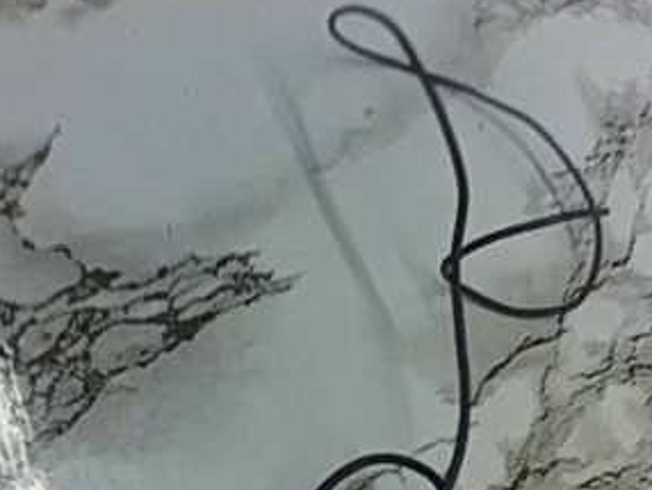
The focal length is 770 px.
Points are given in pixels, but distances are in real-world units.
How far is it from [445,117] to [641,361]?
0.082 meters

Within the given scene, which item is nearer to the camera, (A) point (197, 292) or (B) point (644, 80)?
(A) point (197, 292)

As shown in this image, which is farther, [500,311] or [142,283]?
[500,311]

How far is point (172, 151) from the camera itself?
161 mm

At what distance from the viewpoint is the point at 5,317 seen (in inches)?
5.14

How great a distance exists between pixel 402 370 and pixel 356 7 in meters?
0.105

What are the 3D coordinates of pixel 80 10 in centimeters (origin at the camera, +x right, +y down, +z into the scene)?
(-5.8, -5.5, 17.0)

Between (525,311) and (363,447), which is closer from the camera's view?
(363,447)

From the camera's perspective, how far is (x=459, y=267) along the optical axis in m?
0.177

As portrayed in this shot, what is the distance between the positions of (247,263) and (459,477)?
0.061m

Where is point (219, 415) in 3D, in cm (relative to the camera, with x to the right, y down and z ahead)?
(-2.0, 3.1, 13.8)

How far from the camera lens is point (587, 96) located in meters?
0.232

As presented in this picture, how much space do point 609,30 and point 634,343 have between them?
0.422 feet

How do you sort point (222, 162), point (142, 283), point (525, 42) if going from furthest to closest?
point (525, 42) → point (222, 162) → point (142, 283)

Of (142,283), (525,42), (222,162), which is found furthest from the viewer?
(525,42)

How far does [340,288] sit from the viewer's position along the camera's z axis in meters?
0.161

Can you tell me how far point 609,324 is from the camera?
18.7cm

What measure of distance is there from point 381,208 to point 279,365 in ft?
0.158

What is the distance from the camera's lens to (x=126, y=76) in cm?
16.6

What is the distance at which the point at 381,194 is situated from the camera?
17.8 centimetres

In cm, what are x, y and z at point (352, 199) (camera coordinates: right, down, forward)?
(0.6, -1.0, 17.4)

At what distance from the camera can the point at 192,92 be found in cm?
17.1
